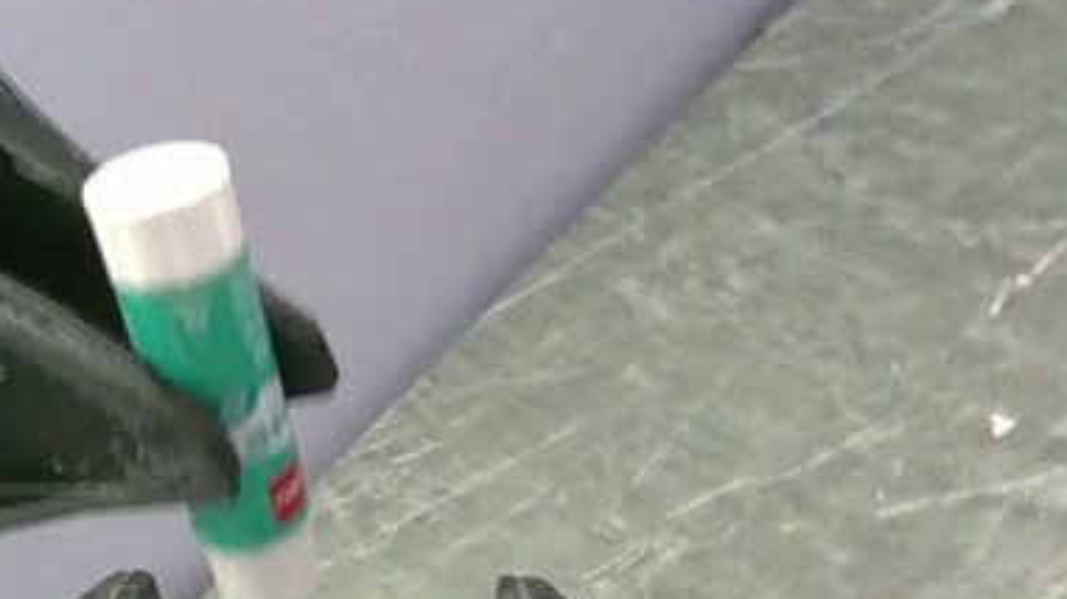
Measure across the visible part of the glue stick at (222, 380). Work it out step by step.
True size: about 7.4 cm
Edge pixels: (144, 146), (296, 597)
Apparent size = sqrt((296 - 144)^2 + (597 - 146)^2) = 476 px
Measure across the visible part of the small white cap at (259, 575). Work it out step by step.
True size: about 1.7 cm
Edge pixels: (216, 588), (318, 559)
Apparent size = sqrt((318 - 216)^2 + (588 - 559)^2) = 106 px
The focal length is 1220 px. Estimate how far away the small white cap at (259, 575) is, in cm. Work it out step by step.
Depth = focal length * true size / apparent size = 1220 * 1.7 / 106 = 19.6 cm
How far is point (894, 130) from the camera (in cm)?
69.5
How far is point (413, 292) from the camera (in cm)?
79.6
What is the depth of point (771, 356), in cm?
65.2
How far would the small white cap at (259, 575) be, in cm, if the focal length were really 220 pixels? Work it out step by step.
Depth = focal length * true size / apparent size = 220 * 1.7 / 106 = 3.5 cm
